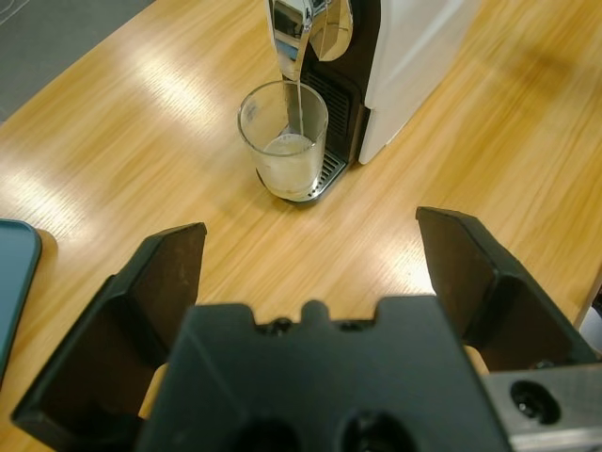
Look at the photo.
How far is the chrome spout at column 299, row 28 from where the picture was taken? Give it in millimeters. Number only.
168
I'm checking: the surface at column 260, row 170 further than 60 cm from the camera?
No
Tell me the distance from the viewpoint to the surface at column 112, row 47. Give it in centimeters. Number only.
39.2
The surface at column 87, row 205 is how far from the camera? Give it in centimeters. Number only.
32.3
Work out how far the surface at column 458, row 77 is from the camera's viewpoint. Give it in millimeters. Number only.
364
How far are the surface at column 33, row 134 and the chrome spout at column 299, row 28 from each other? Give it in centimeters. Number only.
39.7
